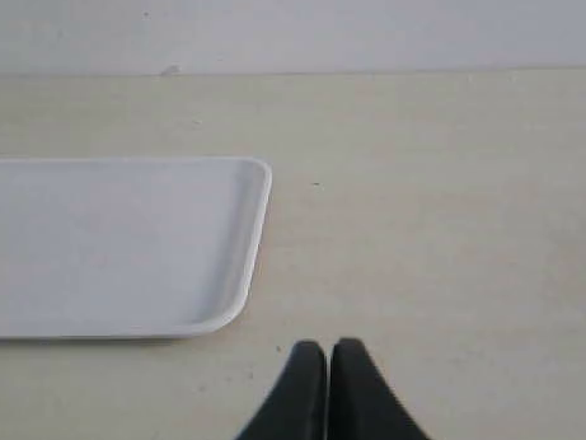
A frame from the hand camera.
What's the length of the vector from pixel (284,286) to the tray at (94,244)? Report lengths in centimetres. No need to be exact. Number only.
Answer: 14
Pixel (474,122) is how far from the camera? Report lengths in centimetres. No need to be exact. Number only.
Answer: 55
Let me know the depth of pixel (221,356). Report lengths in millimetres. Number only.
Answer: 353
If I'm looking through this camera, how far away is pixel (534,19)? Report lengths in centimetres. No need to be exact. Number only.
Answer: 61
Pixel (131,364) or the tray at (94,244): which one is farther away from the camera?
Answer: tray at (94,244)
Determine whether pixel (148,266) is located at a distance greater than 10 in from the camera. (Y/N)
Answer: Y
